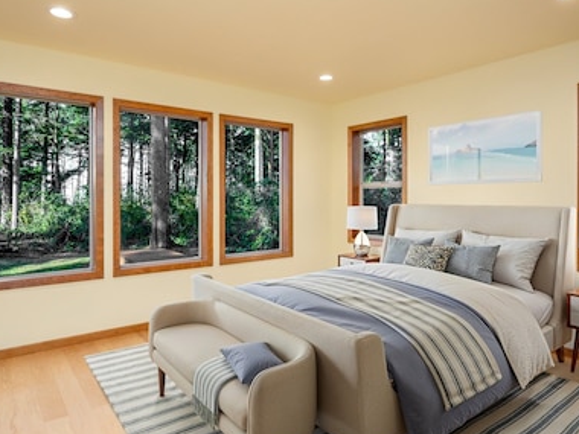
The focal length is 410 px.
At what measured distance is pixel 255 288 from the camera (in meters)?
3.01

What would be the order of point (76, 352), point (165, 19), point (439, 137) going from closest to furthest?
point (165, 19)
point (76, 352)
point (439, 137)

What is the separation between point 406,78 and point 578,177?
1.84 meters

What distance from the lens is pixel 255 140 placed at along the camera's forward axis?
506cm

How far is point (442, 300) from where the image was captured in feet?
8.57

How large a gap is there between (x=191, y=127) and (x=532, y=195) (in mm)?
3425

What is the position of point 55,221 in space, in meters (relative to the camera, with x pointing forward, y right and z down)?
(3.73, -2.17, 0.04)

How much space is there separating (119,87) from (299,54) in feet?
5.76

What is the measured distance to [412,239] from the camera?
3864mm

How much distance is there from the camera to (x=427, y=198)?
450 centimetres

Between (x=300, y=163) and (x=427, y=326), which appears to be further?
(x=300, y=163)

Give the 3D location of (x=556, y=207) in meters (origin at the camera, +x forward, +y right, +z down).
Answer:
(3.42, 2.15, -0.09)

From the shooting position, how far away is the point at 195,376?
2.14 m

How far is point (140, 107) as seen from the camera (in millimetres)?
3982

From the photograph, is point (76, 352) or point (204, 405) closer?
point (204, 405)

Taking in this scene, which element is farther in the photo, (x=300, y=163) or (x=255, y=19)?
(x=300, y=163)

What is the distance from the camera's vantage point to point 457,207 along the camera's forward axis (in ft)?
13.2

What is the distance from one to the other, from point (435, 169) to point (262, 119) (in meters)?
2.05

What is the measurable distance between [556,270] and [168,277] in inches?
137

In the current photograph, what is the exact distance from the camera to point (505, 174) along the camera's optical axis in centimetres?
391

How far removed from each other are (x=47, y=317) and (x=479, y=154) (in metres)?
4.27

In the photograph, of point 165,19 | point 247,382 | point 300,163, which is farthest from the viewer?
point 300,163

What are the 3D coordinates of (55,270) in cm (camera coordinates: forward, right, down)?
(374, -216, 48)
